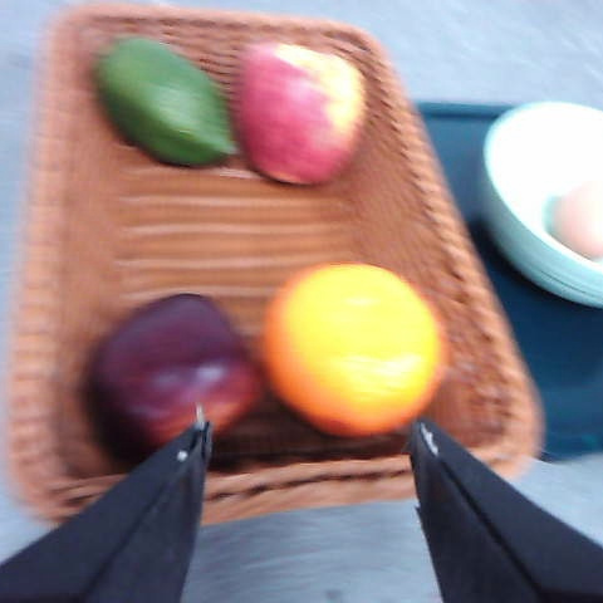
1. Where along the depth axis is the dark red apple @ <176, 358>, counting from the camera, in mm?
The dark red apple @ <176, 358> sits about 207mm away.
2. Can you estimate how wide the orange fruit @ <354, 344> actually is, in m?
My estimate is 0.075m.
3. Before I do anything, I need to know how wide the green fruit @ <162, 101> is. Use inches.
2.2in or so.
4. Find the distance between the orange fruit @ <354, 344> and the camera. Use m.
0.222m or so.
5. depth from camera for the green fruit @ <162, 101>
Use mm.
It's about 304mm away.
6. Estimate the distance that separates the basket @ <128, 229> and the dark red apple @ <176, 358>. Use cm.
They're about 12.8cm apart.
